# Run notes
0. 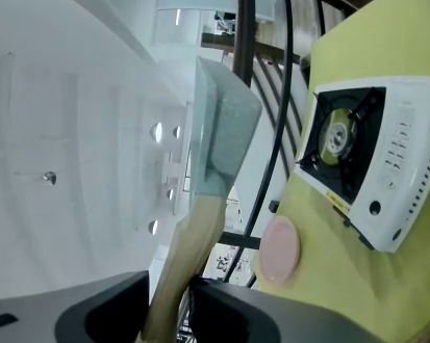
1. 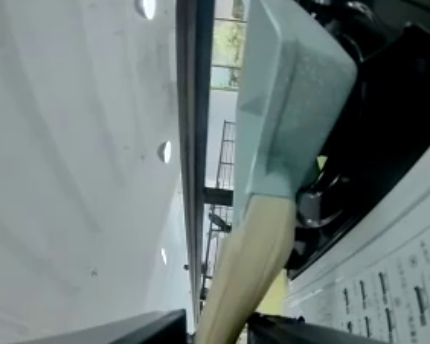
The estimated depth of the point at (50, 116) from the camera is 320 centimetres.
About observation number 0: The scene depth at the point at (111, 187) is 388 centimetres.
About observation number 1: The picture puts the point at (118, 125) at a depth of 511 centimetres.
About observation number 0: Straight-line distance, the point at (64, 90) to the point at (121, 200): 362 centimetres.
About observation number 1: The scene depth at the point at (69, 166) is 373 centimetres.
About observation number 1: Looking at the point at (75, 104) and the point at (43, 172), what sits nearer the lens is the point at (43, 172).
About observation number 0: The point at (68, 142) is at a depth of 222 centimetres.
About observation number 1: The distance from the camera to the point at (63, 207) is 360 centimetres.
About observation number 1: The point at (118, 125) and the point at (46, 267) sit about 335 centimetres from each other.
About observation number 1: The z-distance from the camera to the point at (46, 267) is 309 centimetres.
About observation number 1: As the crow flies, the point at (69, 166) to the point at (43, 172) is 61 centimetres.
